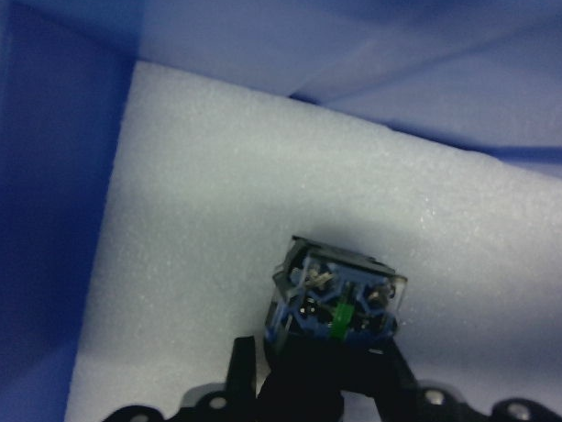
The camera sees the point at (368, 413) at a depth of 6 inches.
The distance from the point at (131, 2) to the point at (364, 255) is 4 inches.
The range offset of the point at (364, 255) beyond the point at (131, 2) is 3 inches.
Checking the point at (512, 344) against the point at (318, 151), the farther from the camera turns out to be the point at (512, 344).
